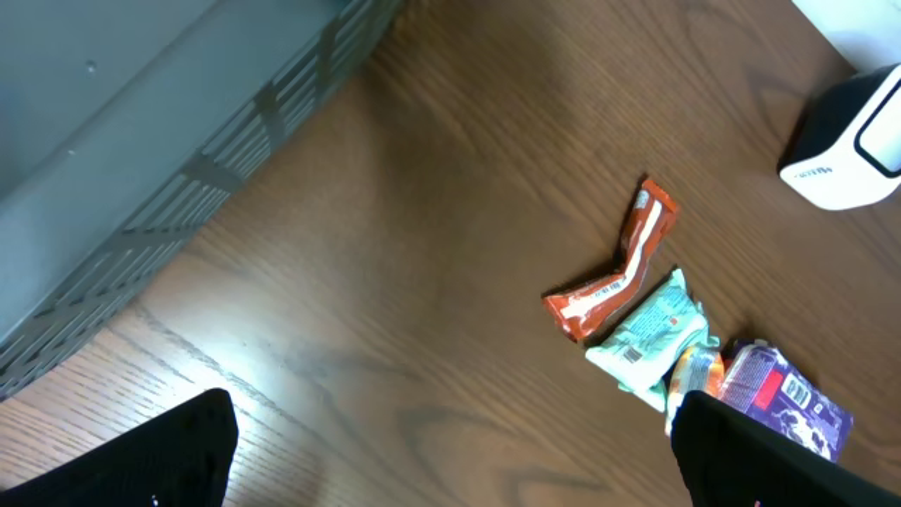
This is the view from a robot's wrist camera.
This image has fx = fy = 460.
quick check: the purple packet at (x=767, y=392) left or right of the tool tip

Right

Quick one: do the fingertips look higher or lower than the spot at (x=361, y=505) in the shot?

Higher

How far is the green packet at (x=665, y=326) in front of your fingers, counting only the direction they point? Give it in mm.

271 mm

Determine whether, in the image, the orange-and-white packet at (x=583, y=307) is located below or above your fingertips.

Above

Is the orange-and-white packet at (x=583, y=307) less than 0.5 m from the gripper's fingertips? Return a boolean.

True

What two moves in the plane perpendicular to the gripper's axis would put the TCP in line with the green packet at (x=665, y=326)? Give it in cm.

Right: 19.0 cm, down: 16.7 cm

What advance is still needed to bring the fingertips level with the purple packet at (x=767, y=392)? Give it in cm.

24.2 cm

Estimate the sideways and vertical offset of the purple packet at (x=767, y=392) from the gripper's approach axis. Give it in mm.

Right: 283 mm, down: 219 mm

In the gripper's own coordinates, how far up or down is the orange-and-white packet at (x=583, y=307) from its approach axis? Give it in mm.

Down: 142 mm

